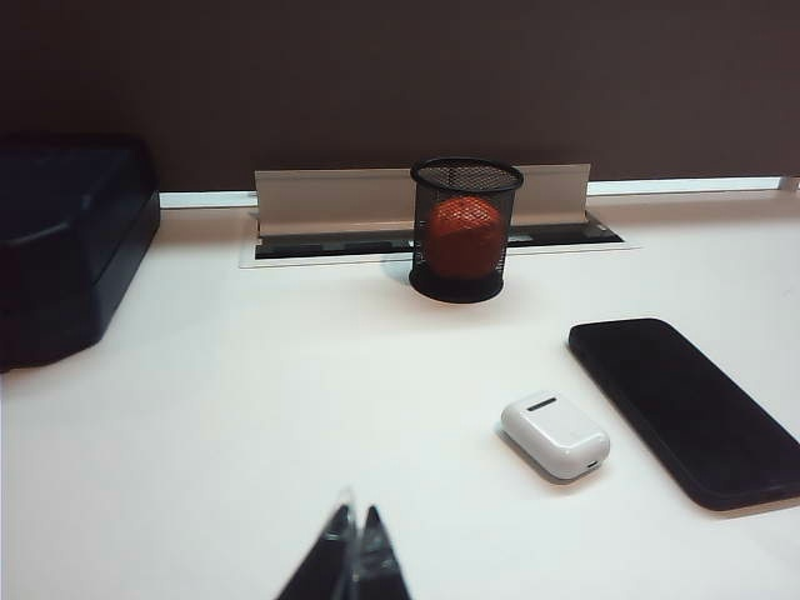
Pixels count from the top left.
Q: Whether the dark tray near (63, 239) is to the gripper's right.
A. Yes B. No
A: B
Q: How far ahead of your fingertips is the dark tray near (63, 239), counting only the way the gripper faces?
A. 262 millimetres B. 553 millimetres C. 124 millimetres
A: A
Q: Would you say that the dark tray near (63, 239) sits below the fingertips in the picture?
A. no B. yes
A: A
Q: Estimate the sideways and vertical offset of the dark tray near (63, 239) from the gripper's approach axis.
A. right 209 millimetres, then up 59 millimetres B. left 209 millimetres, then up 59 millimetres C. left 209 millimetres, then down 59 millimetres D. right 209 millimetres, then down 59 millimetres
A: C
